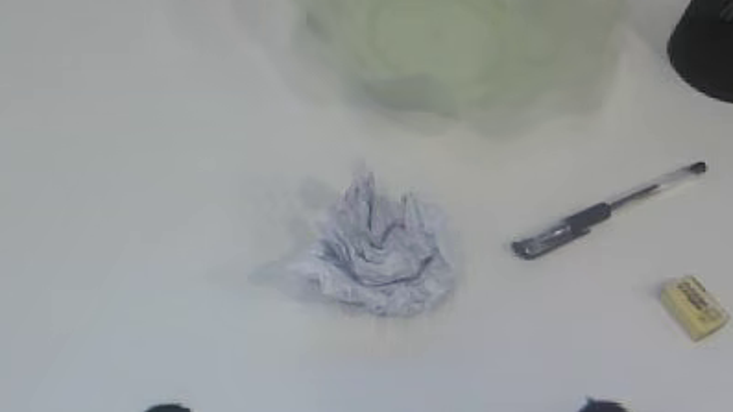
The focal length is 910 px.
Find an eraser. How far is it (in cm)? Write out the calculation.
Location: (691, 305)
Edge pixels: (672, 281), (714, 331)
Size in pixels = sqrt((714 - 672)^2 + (331 - 281)^2) = 65 px
True size: about 3.3 cm
Depth = focal length * true size / size in pixels = 910 * 3.3 / 65 = 46.2 cm
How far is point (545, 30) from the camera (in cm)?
59.0
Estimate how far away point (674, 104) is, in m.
0.591
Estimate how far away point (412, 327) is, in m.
0.461
